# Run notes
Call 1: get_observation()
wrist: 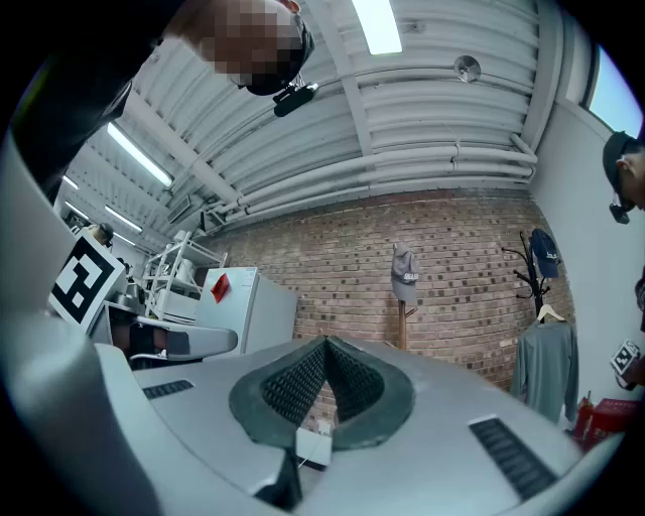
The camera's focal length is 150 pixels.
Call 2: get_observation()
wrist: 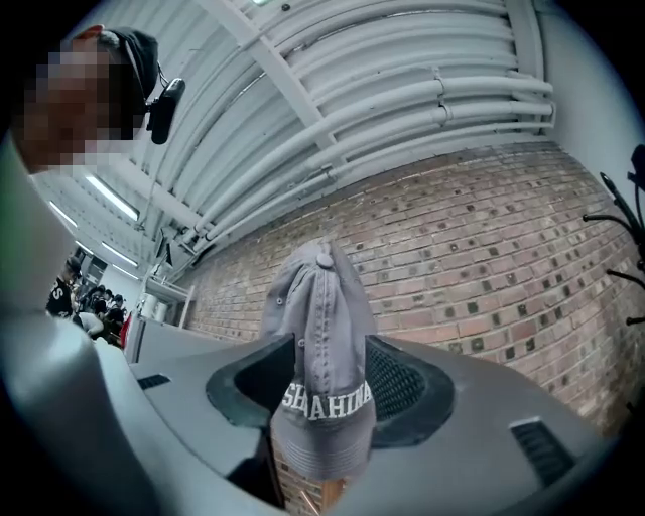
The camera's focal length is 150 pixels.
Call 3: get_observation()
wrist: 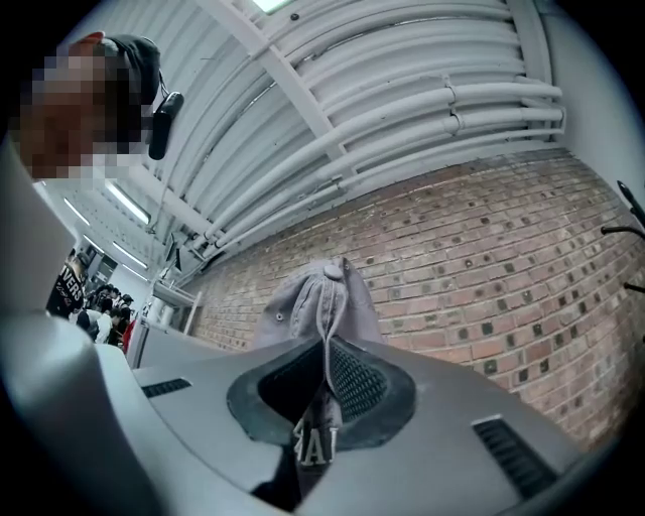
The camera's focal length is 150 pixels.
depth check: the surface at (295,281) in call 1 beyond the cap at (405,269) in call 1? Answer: Yes
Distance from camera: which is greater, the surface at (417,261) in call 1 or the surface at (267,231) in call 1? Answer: The surface at (267,231) in call 1
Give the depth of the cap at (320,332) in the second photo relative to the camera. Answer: 0.4 ft
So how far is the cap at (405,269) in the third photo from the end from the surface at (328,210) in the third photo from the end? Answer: 4.0 ft
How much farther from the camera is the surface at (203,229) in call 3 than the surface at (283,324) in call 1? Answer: 2.5 ft
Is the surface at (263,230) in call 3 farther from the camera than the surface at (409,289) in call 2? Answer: Yes
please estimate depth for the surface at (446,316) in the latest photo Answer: 1.3 ft
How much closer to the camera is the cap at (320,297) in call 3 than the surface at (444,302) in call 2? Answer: 1.0 ft
